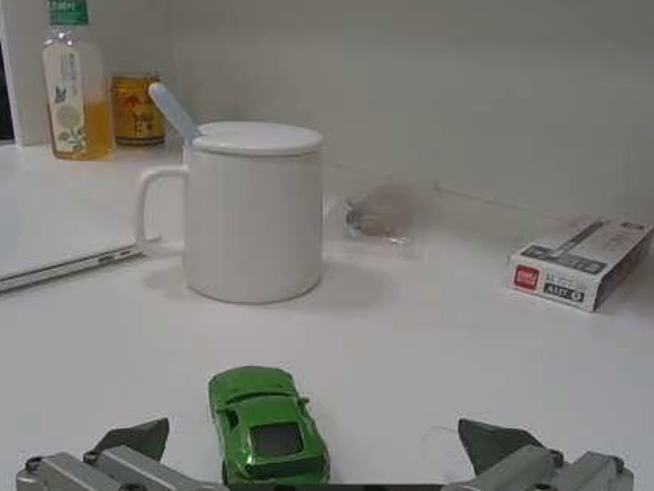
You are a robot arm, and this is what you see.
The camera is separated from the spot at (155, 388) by 28.0 cm.
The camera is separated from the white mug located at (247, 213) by 35.3 cm.
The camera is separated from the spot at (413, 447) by 25.1 cm.
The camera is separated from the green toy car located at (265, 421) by 22.3 cm.
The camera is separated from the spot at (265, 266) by 36.4 cm.
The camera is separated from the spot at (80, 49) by 67.5 cm.
